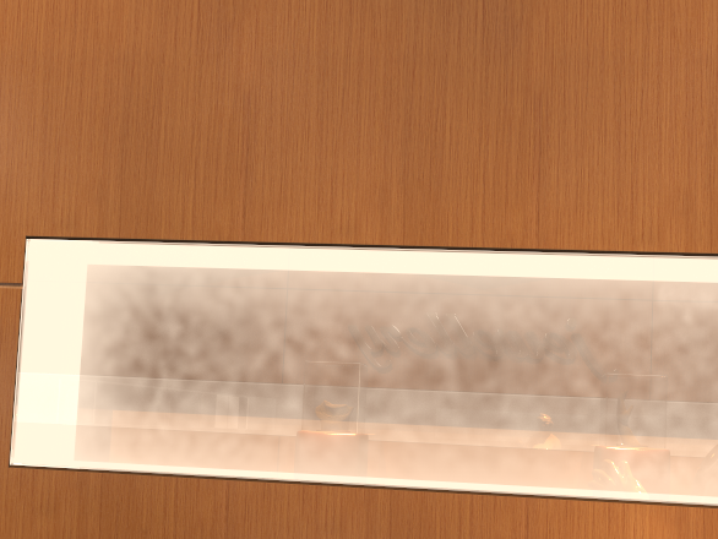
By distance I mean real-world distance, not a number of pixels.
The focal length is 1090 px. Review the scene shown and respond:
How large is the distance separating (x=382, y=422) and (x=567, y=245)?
42 cm

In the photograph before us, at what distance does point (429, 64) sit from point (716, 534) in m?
0.91

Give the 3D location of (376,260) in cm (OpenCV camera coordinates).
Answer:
(3, -1, 185)

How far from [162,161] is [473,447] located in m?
0.73

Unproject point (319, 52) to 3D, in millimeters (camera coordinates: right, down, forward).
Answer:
(-69, -376, 1910)

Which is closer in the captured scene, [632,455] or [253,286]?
[632,455]

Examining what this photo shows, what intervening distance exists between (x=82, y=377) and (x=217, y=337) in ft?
0.82

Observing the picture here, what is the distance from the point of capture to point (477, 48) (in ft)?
6.15

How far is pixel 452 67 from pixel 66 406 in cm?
89

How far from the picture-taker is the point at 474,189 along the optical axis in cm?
184

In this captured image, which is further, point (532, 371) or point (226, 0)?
point (226, 0)

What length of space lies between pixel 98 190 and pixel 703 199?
3.38ft

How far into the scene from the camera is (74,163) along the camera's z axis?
1938 millimetres

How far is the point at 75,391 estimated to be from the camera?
1880mm

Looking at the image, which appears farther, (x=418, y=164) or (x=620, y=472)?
(x=418, y=164)

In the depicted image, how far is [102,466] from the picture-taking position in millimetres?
1855

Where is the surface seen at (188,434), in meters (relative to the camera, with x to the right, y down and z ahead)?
(-0.29, 0.28, 1.84)

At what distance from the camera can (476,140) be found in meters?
1.85

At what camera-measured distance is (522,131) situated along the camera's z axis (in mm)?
1844

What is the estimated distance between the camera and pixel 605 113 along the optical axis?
6.01ft

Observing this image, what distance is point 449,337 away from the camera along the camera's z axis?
5.95 feet
